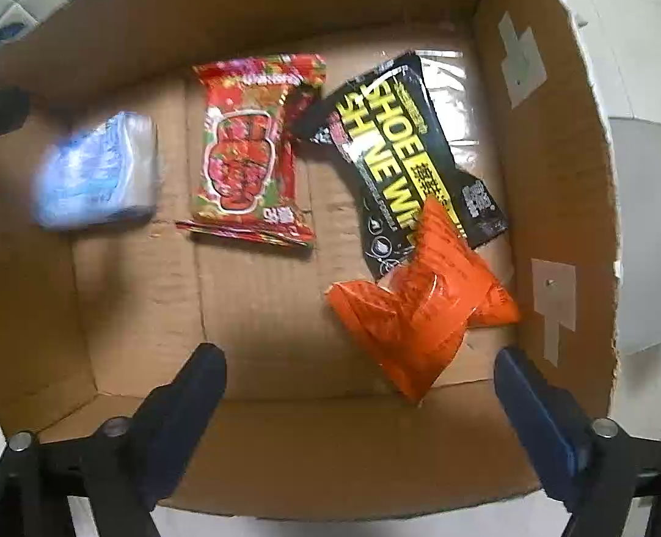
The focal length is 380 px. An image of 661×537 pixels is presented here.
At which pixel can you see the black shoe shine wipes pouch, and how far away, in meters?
[399,137], 0.210 meters

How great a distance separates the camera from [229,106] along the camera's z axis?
0.22m

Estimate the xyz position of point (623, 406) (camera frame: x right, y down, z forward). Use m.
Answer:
(0.821, 0.412, 0.755)

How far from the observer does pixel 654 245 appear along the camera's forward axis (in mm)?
428

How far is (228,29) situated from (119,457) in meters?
0.25

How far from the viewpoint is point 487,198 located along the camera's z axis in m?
0.21

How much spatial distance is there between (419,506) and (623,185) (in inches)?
22.08

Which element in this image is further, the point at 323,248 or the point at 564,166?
the point at 323,248

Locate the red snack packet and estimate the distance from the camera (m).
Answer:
(252, 149), 0.221 m

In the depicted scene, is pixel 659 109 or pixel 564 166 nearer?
pixel 564 166

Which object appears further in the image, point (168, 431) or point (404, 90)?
point (404, 90)

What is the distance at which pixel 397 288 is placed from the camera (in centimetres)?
22.2

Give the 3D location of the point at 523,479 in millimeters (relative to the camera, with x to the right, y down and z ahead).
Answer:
(87, 100, 134)

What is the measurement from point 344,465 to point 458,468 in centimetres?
5.9

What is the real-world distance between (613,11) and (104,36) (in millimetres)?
1456

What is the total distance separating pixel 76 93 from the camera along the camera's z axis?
9.22 inches

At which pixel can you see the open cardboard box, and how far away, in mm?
(545,88), 146 mm

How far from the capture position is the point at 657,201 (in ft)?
1.39

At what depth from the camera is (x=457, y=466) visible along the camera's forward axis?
0.516 feet

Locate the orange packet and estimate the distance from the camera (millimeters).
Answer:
[423, 308], 195 millimeters

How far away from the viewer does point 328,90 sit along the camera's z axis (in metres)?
0.23
